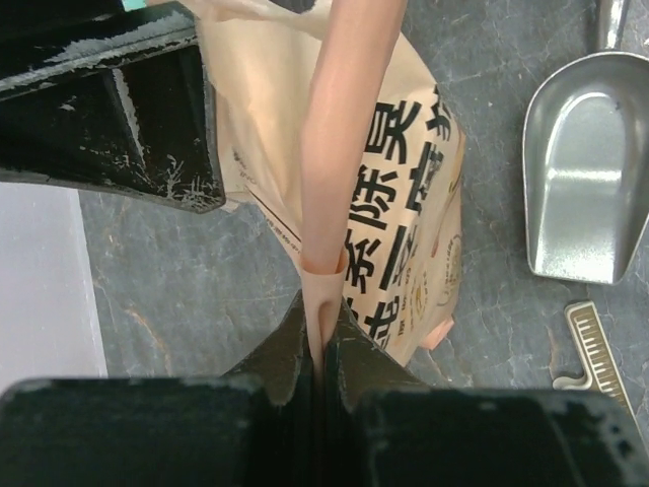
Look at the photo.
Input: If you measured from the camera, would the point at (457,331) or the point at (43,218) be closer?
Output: the point at (457,331)
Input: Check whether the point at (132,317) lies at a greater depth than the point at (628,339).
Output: yes
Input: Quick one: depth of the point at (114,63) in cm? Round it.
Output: approximately 11cm
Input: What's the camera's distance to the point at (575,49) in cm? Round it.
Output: approximately 29cm
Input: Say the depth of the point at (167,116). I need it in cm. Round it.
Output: approximately 14cm
